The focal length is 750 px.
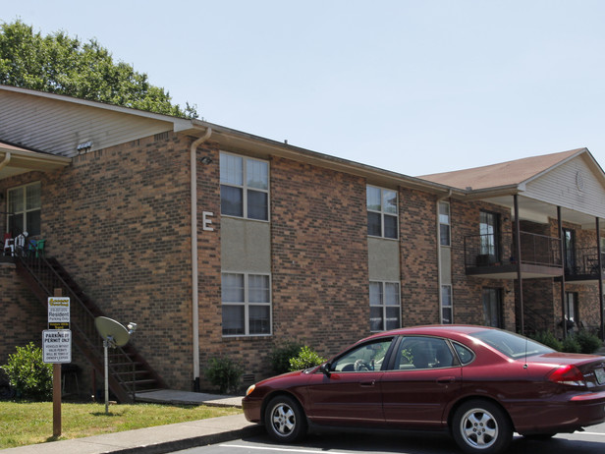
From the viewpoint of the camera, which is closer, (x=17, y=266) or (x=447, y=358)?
(x=447, y=358)

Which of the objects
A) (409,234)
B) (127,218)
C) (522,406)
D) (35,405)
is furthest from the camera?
(409,234)

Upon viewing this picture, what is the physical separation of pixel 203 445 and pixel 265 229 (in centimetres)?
824

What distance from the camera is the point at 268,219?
1783cm

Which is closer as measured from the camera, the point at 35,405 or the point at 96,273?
the point at 35,405

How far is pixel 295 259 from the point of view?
18.4m

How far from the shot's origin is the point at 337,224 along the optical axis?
19.9 metres

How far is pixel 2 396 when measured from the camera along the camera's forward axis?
16.0m

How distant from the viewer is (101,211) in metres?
17.4

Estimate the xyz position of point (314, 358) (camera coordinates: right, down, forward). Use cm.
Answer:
(27, 291, 1670)

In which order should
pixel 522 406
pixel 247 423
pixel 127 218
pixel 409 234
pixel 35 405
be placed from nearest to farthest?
pixel 522 406
pixel 247 423
pixel 35 405
pixel 127 218
pixel 409 234

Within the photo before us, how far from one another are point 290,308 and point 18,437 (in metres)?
8.96

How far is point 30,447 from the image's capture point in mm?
9131

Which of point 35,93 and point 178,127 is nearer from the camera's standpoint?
point 178,127

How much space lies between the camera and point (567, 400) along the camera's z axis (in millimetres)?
8147

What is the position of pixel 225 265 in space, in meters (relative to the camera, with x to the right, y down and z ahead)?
(-1.70, 0.85, 16.52)

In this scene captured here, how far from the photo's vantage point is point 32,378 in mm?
14794

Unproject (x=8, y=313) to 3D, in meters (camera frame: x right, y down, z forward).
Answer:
(-7.06, 2.07, 17.51)

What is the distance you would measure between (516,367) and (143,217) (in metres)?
10.1

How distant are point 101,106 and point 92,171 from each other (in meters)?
1.53

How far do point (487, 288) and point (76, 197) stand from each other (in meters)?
15.2

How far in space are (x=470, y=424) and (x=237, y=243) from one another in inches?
358

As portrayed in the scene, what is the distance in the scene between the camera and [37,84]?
3884 centimetres
